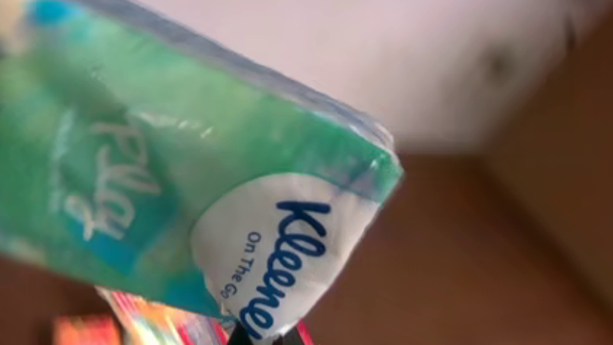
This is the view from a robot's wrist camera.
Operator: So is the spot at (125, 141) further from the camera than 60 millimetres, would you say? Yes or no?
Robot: yes
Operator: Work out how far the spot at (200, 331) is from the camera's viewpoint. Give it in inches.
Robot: 18.9 inches
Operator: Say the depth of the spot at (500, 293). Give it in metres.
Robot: 0.828 metres
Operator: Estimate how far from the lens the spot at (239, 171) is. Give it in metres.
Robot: 0.081 metres
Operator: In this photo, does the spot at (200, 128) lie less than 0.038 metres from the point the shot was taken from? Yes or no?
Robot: no
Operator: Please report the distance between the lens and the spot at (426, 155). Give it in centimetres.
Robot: 103.6 centimetres
